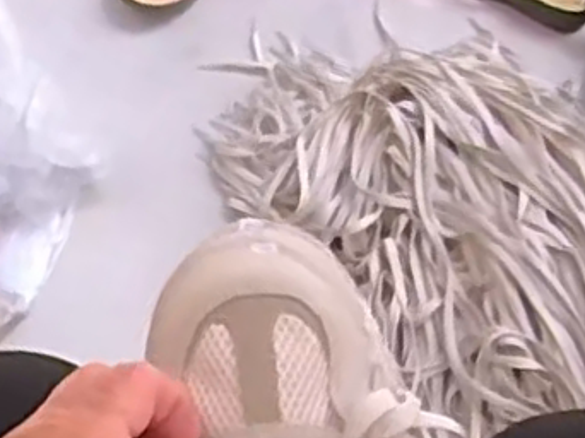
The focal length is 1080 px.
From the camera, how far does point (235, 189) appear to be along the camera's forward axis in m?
0.952

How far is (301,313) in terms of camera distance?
40.3 centimetres

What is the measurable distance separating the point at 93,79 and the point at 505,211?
410 millimetres

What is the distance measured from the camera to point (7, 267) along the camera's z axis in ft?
2.931

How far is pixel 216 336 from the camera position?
0.399m

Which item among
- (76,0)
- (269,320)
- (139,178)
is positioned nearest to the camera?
(269,320)

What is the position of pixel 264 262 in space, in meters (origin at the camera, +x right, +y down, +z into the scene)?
(-0.011, 0.016, 0.408)

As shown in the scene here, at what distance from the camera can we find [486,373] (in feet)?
2.660

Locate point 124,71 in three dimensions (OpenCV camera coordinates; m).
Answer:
(-0.159, -0.140, 1.027)

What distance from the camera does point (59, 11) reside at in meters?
1.048

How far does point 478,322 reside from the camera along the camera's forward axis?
2.753ft

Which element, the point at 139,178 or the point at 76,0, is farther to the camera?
the point at 76,0

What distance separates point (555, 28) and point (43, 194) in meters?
0.536

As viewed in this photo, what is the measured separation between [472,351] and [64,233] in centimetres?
35.9

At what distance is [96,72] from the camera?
101.9cm

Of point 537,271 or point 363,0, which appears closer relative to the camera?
point 537,271

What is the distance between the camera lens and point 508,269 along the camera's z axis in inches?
33.22

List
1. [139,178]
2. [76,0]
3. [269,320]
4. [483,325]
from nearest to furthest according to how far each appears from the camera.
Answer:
[269,320] < [483,325] < [139,178] < [76,0]

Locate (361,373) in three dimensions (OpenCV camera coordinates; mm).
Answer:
(27, 59, 416)

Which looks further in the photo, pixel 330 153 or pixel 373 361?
pixel 330 153

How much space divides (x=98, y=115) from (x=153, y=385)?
0.666m

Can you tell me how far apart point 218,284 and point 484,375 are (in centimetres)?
45.0

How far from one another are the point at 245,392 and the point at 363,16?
0.729 m
